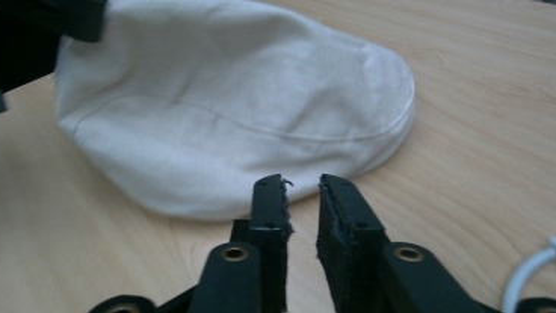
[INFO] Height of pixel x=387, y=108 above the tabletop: 4 cm
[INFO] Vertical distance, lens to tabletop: 17 cm
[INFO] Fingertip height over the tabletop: 8 cm
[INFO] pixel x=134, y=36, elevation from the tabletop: 10 cm
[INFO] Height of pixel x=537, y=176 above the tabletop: 0 cm
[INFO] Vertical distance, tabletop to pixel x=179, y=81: 7 cm
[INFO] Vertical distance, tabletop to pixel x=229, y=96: 6 cm
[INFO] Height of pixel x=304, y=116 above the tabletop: 5 cm
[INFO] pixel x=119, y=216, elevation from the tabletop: 0 cm
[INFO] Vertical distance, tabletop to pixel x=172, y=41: 9 cm
